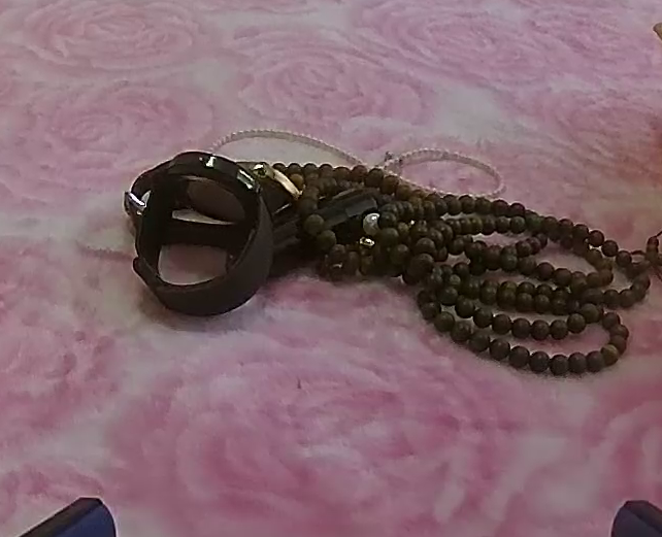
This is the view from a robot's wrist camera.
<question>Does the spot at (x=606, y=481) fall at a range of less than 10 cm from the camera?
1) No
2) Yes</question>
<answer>1</answer>
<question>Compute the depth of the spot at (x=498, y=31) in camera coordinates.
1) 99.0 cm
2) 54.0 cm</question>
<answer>2</answer>
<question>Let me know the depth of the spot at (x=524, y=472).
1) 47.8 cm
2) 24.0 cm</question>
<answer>2</answer>
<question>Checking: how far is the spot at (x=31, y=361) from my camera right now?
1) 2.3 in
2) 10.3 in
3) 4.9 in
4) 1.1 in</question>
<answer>2</answer>
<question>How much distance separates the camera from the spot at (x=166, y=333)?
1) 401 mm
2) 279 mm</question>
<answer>2</answer>
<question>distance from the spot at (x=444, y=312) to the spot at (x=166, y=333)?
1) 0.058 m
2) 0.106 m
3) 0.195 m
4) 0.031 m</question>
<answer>2</answer>
